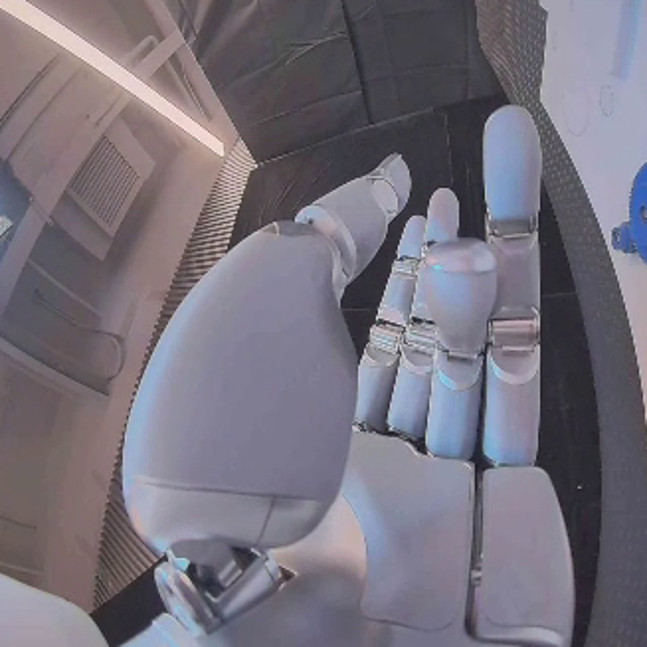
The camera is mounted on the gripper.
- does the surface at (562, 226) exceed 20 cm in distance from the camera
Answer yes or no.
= yes
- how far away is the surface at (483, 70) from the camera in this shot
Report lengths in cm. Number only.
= 81.4
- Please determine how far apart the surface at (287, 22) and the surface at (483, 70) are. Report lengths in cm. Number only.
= 86.8
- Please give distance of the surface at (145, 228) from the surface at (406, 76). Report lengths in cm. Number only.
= 196.5
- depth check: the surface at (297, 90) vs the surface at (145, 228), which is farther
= surface at (145, 228)
